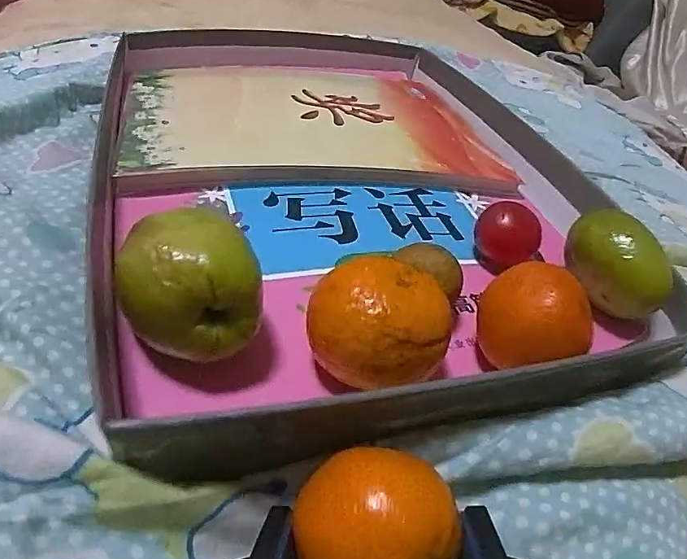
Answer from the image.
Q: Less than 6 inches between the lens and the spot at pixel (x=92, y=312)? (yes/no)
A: yes
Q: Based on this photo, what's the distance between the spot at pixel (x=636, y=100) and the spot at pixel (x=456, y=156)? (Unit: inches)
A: 54.4 inches
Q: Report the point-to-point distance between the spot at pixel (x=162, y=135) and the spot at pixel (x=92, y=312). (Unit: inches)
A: 5.4 inches
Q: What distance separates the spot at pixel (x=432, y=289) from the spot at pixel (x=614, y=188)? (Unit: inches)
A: 10.0 inches
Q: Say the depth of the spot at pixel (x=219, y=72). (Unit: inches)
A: 11.7 inches
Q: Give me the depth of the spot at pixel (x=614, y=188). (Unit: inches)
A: 12.5 inches
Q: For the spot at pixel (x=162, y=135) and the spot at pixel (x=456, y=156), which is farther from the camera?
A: the spot at pixel (x=456, y=156)
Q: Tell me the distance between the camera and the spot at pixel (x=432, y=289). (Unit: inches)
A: 5.4 inches
